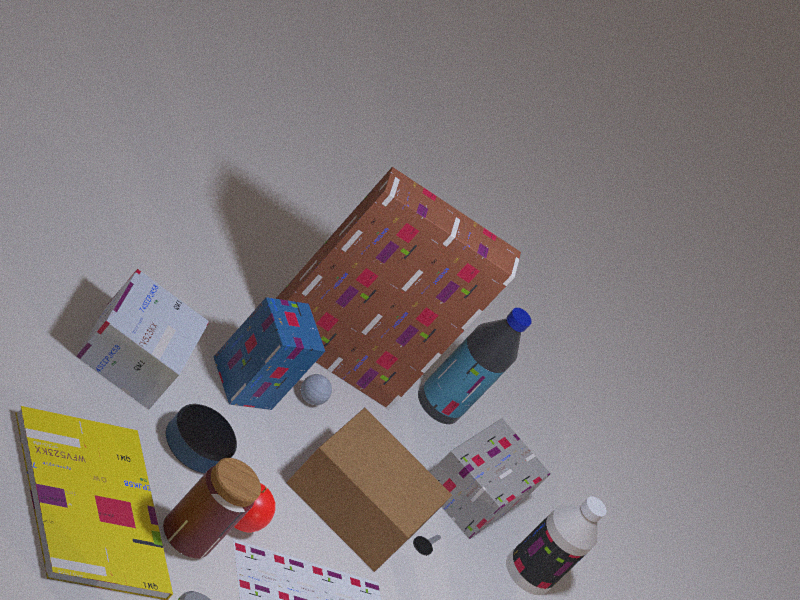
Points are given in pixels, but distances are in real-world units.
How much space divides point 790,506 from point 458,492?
660mm

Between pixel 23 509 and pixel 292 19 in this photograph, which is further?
pixel 292 19

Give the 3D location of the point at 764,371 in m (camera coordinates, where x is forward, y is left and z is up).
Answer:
(5.120, -0.526, -0.103)

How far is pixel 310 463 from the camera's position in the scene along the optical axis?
170.70 inches

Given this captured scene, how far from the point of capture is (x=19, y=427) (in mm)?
4154

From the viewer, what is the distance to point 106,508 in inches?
162.72

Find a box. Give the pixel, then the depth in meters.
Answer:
(488, 477), 4.482 meters

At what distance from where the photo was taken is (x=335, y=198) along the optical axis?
4788 mm

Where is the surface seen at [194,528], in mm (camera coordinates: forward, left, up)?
(4144, 240, -267)

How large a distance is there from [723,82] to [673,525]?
1.03 meters

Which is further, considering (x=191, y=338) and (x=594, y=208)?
(x=594, y=208)

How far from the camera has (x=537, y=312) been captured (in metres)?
4.89

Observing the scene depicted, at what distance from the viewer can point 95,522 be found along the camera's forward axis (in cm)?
410.8

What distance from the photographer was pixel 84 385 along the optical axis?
4266 mm

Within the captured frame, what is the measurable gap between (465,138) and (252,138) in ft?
1.35

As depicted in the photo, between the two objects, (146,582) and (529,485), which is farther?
(529,485)

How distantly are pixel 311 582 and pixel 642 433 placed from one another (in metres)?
0.74

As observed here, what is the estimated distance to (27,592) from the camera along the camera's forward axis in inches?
157.30
